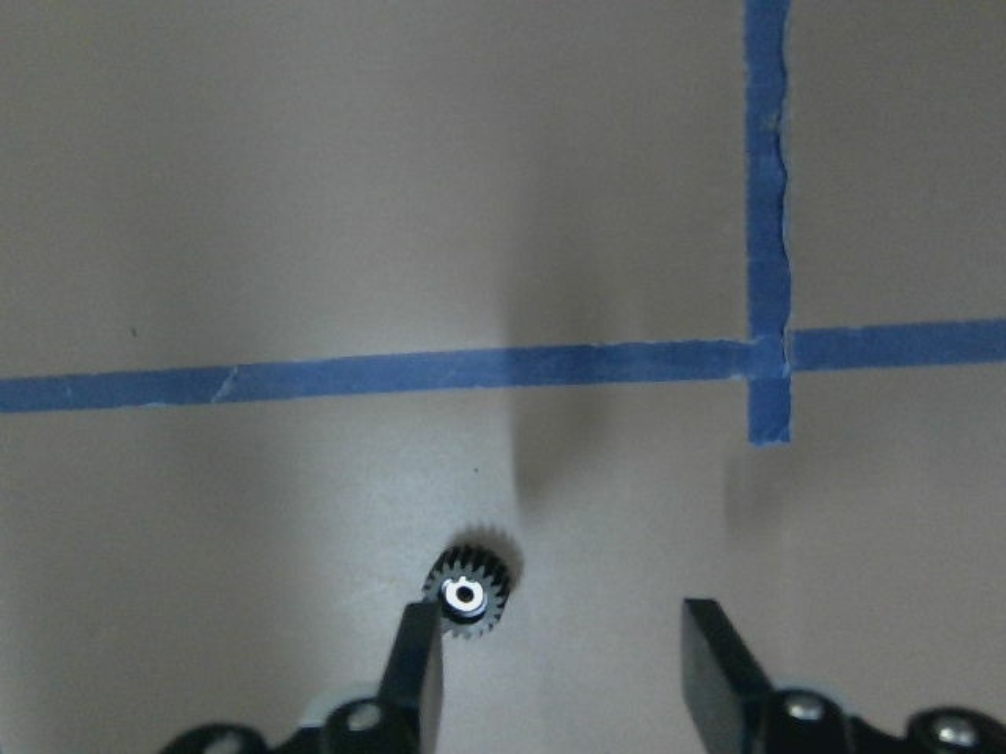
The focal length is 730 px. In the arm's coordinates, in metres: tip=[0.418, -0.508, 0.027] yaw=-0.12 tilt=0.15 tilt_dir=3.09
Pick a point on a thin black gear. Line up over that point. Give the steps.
Thin black gear: pixel (477, 564)
Spot straight below the gripper: (570, 580)
Gap right in the picture ≈ -0.024 m
Gap up in the picture ≈ 0.005 m
Picture right, in the arm's axes = (cos(yaw), sin(yaw)) = (cos(-0.12), sin(-0.12)) = (0.993, -0.120)
Picture up, in the arm's axes = (-sin(yaw), cos(yaw)) = (0.120, 0.993)
Move = gap right × picture right + gap up × picture up = -0.024 × (0.993, -0.120) + 0.005 × (0.120, 0.993) = (-0.023, 0.008) m
New position = tip + move = (0.418, -0.508) + (-0.023, 0.008) = (0.395, -0.500) m
Distance to move = √((-0.023)² + 0.008²) = 0.024 m
Lined up before the move (within 0.02 m)? 0.024 ≥ 0.02, so no
